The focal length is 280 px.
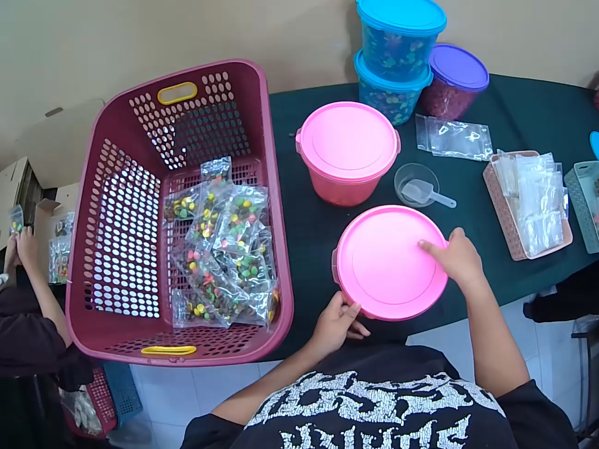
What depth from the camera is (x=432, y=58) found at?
670 mm

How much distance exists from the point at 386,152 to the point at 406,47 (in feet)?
0.85

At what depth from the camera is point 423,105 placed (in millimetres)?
772

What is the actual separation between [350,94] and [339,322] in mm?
749

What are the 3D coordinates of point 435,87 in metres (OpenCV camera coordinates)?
(0.391, -0.404, 0.690)

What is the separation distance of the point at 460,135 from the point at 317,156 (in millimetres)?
530

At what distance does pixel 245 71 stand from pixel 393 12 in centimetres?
36.2

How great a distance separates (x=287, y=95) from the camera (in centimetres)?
78.3

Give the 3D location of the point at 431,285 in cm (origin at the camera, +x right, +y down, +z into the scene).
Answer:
(23.3, 11.2, 46.1)

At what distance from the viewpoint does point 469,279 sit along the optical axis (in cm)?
37.7

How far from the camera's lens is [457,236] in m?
0.46

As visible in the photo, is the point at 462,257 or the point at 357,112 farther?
the point at 357,112

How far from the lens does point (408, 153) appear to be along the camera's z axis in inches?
30.24

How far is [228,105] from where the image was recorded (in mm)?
619

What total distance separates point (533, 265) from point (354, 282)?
1.938ft

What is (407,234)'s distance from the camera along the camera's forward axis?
0.48 meters

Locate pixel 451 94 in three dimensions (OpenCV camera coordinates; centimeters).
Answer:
(44.5, -38.7, 68.7)

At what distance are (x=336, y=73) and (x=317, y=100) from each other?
0.351 ft

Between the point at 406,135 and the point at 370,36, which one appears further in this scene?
the point at 406,135

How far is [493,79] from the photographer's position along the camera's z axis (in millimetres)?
814

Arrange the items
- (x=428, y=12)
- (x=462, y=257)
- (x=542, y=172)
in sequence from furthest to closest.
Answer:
(x=542, y=172), (x=428, y=12), (x=462, y=257)

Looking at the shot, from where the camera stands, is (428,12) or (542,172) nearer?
(428,12)

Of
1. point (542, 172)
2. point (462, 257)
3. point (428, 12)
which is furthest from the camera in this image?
point (542, 172)
